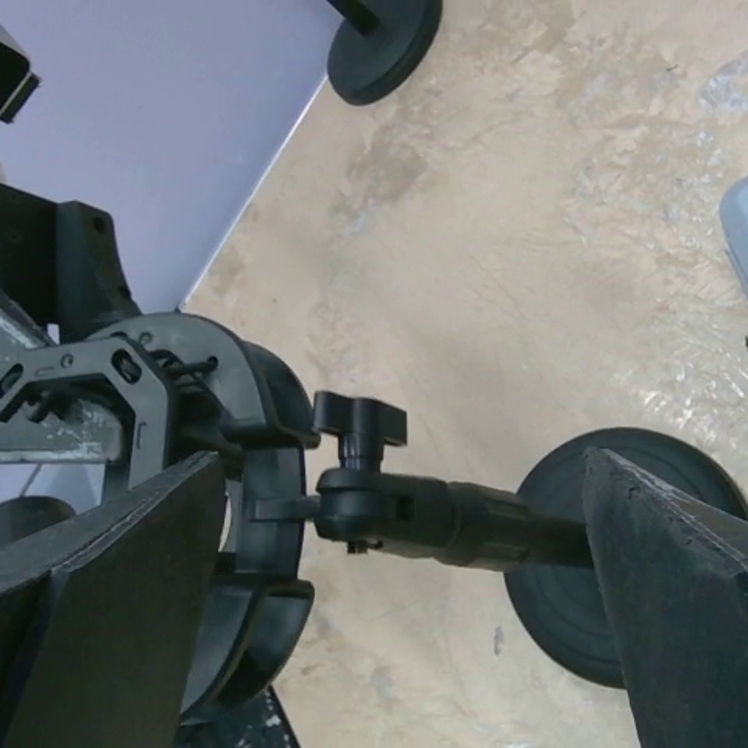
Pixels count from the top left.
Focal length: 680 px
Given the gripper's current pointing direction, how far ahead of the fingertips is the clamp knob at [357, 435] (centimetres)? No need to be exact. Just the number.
3
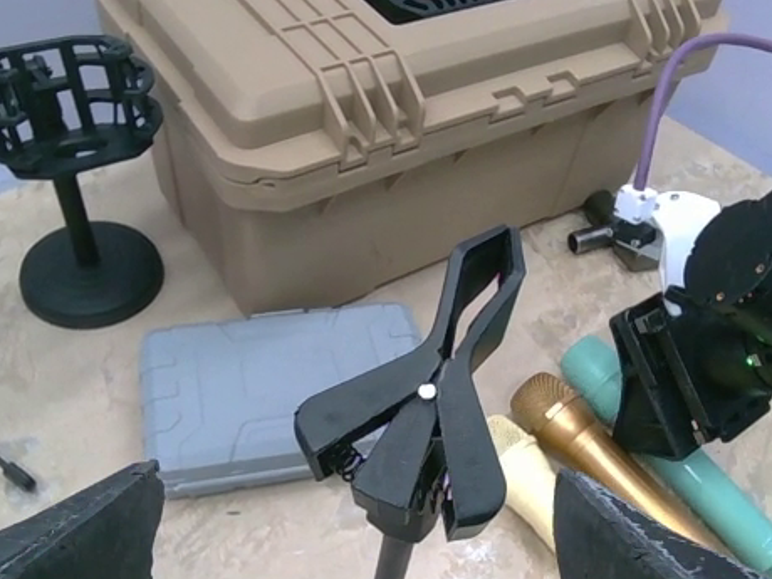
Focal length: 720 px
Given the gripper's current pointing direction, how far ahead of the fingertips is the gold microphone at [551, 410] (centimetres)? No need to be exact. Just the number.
23
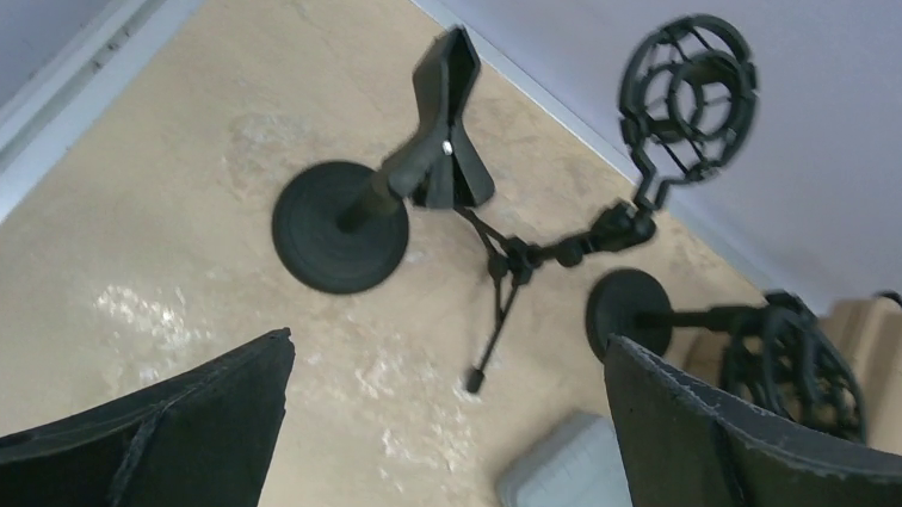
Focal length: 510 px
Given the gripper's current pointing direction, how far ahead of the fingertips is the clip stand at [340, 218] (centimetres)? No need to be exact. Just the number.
21
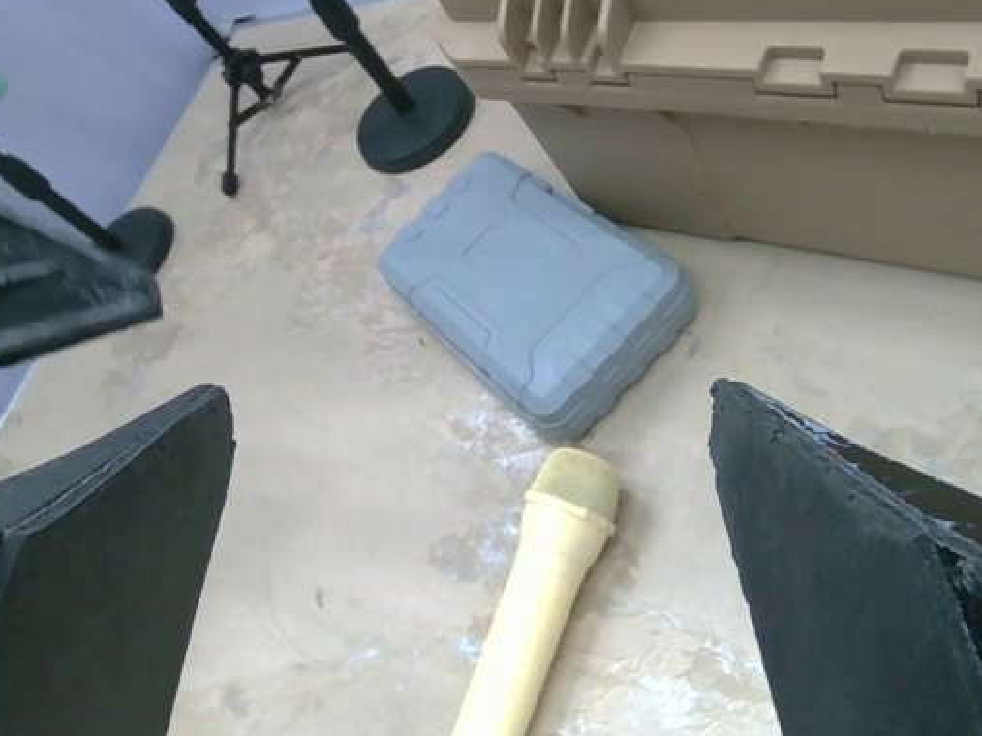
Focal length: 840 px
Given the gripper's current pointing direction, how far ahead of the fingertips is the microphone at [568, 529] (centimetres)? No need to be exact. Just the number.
12
